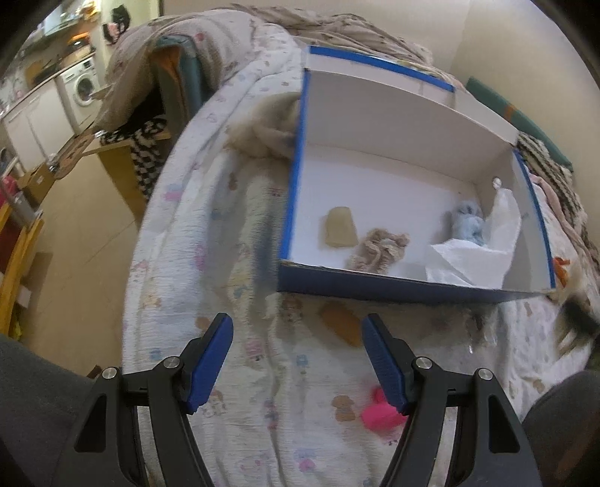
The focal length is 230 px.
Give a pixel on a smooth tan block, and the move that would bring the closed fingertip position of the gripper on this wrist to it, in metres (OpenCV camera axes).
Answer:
(338,229), offset (0.046, -0.064, 0.128)

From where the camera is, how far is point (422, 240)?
0.27 meters

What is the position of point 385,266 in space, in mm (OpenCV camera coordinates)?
(99, 13, 247)

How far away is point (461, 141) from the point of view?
24.6 centimetres

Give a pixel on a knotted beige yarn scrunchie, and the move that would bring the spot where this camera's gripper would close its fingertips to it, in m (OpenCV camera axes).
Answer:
[378,247], offset (0.093, -0.043, 0.121)

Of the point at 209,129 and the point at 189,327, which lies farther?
the point at 209,129

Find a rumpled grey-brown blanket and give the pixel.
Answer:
[210, 41]

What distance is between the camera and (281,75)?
0.53m

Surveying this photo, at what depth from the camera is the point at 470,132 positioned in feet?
0.74

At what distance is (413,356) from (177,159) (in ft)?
1.16

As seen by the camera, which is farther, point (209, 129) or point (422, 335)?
point (209, 129)

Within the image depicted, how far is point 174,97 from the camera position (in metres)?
0.36

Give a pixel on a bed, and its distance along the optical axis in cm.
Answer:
[240, 232], 26.4 cm

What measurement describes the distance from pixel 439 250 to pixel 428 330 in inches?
3.66

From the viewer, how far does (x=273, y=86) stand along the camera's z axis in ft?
1.57

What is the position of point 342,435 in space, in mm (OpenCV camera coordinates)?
(42, 166, 161)

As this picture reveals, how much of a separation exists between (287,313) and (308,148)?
231 mm

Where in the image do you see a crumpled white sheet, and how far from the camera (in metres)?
(476, 255), 0.195 metres

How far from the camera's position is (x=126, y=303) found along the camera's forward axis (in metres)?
0.18

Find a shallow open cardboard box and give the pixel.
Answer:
[378, 288]

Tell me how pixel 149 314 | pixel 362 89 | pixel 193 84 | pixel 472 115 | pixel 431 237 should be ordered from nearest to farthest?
pixel 149 314 < pixel 362 89 < pixel 431 237 < pixel 472 115 < pixel 193 84

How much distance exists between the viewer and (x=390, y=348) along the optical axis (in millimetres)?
83

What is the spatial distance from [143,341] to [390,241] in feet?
0.89
